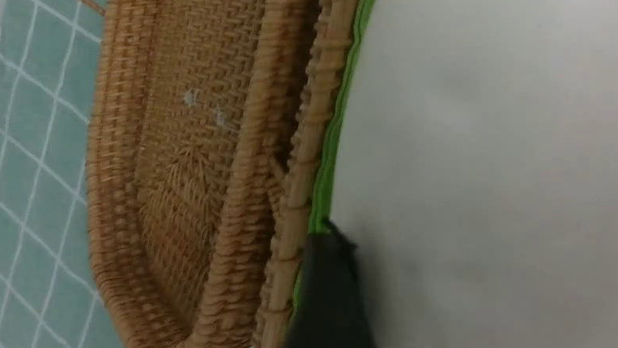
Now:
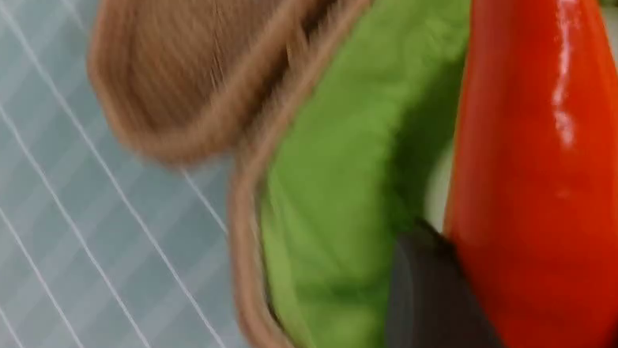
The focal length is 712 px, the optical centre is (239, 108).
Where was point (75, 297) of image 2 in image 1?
out of view
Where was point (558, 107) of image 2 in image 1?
moved
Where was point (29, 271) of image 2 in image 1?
out of view
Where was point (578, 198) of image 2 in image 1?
moved
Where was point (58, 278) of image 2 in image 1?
out of view
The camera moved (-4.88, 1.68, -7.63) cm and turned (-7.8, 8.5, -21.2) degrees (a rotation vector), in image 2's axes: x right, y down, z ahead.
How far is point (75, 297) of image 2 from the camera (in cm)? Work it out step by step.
Match in image 1: out of view, so can't triangulate
Depth ≈ 49.3 cm
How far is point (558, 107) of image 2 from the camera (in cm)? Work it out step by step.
Match in image 1: it moved, so can't triangulate
Depth ≈ 9.4 cm
